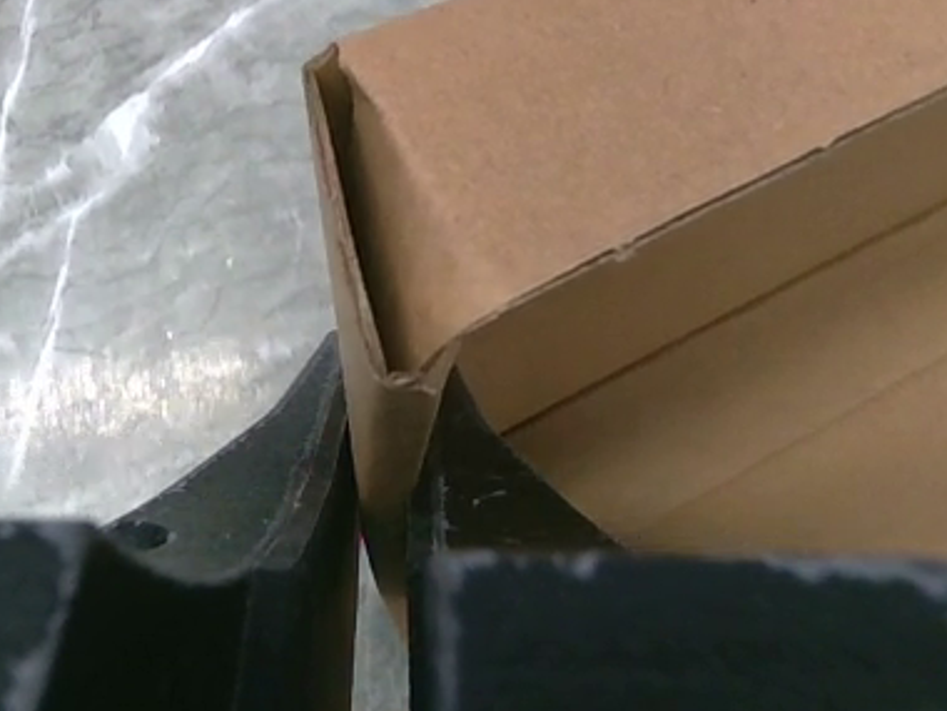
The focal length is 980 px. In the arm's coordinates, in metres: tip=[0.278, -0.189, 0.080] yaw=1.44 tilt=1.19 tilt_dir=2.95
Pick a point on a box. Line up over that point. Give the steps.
Box: at (596, 188)
Going straight down, the gripper lands at: (396, 361)
Offset right in the picture ≈ 0.013 m
Offset up in the picture ≈ 0.007 m
Picture right, in the arm's axes = (cos(yaw), sin(yaw)) = (cos(1.44), sin(1.44)) = (0.130, 0.991)
Picture up, in the arm's axes = (-sin(yaw), cos(yaw)) = (-0.991, 0.130)
Move = offset right × picture right + offset up × picture up = 0.013 × (0.130, 0.991) + 0.007 × (-0.991, 0.130) = (-0.005, 0.014) m
Target = tip + move = (0.278, -0.189) + (-0.005, 0.014) = (0.273, -0.175) m
Distance to move = √((-0.005)² + 0.014²) = 0.015 m
Lined up before the move (within 0.02 m)? 0.015 < 0.02, so yes
